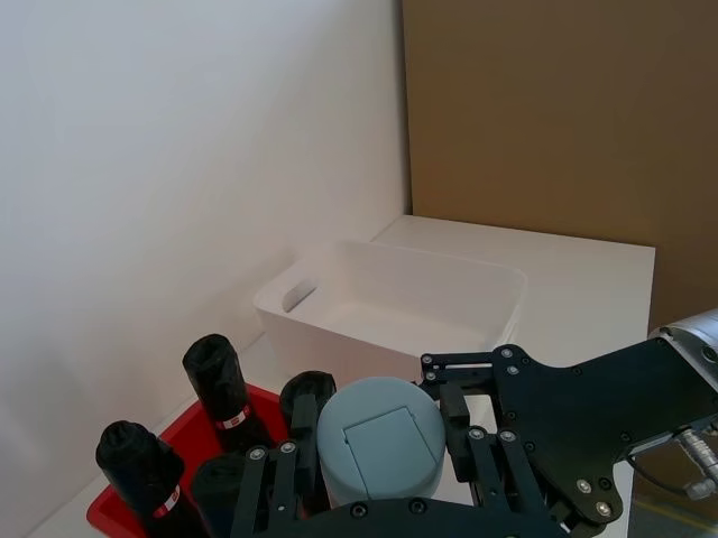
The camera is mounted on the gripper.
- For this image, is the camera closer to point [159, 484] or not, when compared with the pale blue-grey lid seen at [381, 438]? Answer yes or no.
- No
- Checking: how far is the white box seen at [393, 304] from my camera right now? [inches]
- 26.0 in
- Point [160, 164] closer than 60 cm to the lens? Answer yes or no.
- Yes
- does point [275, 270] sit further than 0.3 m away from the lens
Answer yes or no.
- Yes
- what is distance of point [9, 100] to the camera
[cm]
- 35.7 cm
